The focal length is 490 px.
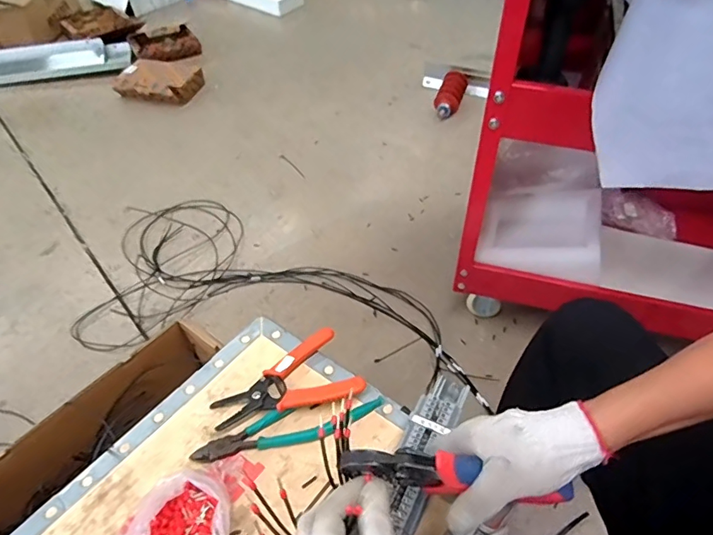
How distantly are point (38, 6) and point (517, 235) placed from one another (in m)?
2.09

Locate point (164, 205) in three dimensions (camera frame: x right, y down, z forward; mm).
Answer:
(-508, -161, 1355)

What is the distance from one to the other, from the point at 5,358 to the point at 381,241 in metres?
0.84

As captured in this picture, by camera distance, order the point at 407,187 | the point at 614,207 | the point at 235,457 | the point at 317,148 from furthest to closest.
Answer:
the point at 317,148 → the point at 407,187 → the point at 614,207 → the point at 235,457

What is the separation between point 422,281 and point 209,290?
1.628 feet

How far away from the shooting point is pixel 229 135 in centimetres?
159.8

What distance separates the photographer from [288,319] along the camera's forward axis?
109.3 centimetres

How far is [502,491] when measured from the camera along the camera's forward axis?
12.12 inches

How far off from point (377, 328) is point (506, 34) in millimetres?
628

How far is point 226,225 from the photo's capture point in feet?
4.29

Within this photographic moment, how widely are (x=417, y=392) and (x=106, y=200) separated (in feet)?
3.26

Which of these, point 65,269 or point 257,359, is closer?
point 257,359

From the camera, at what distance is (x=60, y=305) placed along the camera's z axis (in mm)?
1125

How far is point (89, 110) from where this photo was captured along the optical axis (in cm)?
175.7

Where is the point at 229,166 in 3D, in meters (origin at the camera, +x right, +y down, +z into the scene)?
(-0.368, -0.294, 1.484)

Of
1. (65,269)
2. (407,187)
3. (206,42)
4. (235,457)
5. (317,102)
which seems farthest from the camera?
(206,42)

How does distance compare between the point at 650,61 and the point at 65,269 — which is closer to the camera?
the point at 650,61

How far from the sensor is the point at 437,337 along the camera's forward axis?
3.398 ft

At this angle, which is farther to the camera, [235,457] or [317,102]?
[317,102]

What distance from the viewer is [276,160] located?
152.0 centimetres

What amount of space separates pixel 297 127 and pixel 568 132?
3.685ft

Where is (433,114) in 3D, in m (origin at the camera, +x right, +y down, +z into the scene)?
(0.271, -0.525, 1.703)

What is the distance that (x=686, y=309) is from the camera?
2.696 feet
